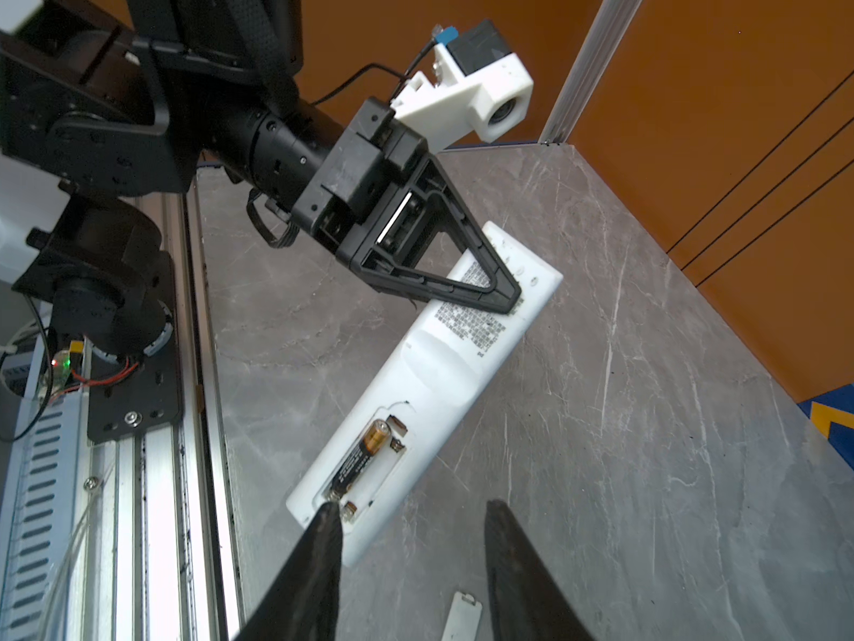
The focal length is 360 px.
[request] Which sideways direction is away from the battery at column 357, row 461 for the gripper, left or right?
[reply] right
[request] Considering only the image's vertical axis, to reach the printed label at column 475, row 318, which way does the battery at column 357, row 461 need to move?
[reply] up
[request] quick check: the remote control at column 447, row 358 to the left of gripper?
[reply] No.
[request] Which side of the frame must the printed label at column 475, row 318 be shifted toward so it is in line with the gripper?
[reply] left
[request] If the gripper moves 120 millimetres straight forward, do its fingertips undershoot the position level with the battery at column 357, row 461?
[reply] No.
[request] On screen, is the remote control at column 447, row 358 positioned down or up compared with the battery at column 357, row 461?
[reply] up
